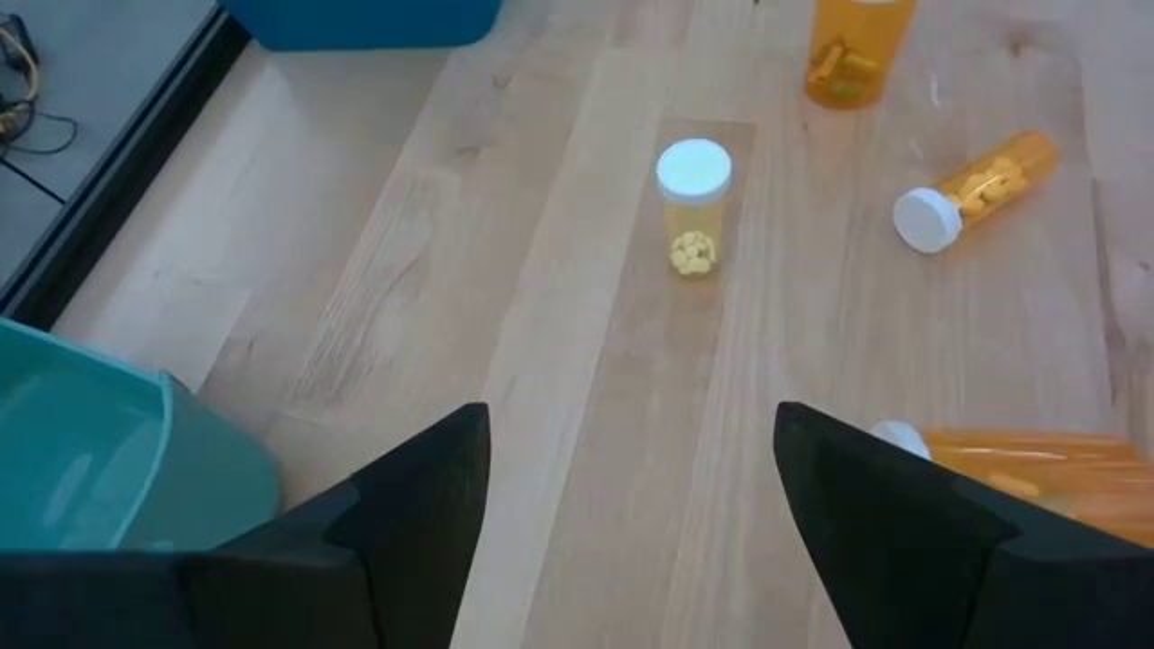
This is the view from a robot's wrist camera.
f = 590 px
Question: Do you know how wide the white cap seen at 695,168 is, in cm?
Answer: Roughly 2.6 centimetres.

